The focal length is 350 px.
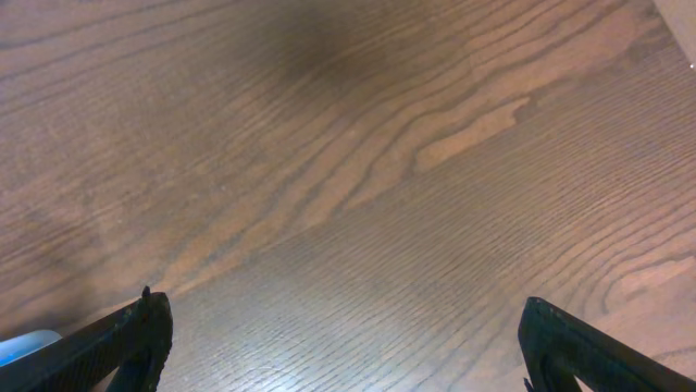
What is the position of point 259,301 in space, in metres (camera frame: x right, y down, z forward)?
(-0.069, 0.086, 0.284)

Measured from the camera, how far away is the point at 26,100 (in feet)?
0.93

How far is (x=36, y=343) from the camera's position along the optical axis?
10.19 inches

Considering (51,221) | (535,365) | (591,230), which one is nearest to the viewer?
(535,365)

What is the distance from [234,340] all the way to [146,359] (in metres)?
0.21

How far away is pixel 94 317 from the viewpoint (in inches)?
10.78

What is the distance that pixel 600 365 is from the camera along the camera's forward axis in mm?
67

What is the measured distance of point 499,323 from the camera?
0.30 meters

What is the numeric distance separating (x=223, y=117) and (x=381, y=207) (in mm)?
152

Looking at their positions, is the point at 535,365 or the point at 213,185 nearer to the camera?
the point at 535,365

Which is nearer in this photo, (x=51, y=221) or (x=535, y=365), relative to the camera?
(x=535, y=365)

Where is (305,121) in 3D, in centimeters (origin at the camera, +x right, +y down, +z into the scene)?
(-3.4, -6.2, 29.9)

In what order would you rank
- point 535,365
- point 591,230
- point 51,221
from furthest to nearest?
point 591,230, point 51,221, point 535,365

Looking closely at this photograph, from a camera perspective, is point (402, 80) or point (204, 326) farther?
point (402, 80)

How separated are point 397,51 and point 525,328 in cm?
27.0

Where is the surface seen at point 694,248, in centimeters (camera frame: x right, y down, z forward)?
(31.3, 4.9, 31.4)

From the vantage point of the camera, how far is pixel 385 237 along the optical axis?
0.30 metres

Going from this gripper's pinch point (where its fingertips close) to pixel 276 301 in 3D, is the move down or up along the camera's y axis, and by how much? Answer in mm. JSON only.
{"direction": "down", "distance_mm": 51}

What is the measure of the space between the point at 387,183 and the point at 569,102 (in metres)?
0.18

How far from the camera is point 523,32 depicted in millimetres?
320

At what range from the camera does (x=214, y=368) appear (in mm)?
277

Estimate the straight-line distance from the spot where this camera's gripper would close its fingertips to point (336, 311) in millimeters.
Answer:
202

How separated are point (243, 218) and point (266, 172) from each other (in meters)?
0.04

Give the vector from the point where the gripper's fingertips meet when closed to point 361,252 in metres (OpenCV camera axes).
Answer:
(0.014, 0.013, 0.198)

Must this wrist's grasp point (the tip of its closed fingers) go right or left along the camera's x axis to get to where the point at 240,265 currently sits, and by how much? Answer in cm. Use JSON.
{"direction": "left", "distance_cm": 8.4}

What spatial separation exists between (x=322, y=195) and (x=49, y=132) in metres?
0.23

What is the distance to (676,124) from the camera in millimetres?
323
